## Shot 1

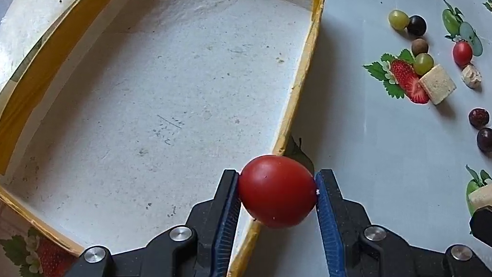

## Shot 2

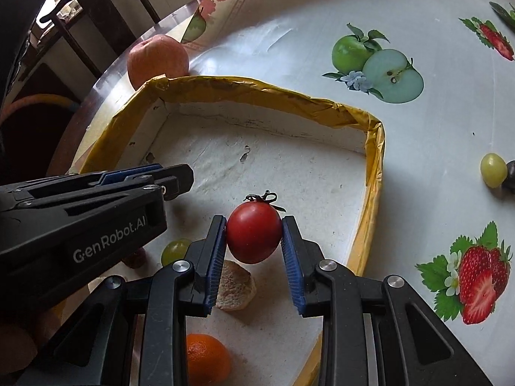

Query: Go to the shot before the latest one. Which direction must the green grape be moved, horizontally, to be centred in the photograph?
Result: left
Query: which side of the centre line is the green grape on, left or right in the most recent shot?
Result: left
